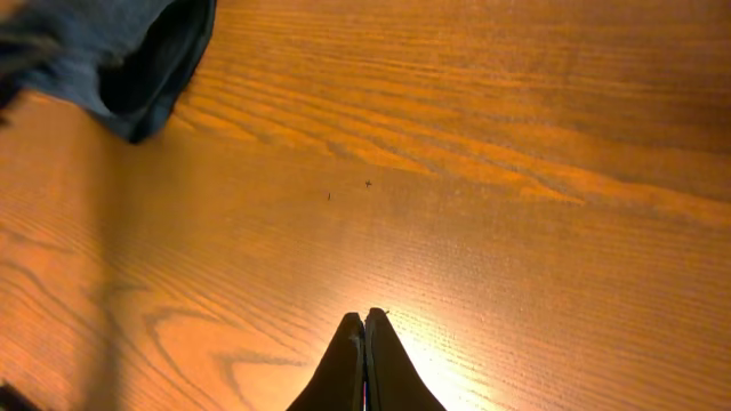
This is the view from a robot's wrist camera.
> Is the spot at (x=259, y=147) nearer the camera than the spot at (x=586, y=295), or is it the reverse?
the spot at (x=586, y=295)
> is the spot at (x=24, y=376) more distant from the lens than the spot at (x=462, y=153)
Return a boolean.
true
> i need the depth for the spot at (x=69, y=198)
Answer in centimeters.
48.0cm
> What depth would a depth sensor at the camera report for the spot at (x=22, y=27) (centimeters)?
34.5cm
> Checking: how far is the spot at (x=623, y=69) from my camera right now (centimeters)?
25.1cm
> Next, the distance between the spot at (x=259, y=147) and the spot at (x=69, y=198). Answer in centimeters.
30.8cm
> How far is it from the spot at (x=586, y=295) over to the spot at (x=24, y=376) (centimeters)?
65.5cm
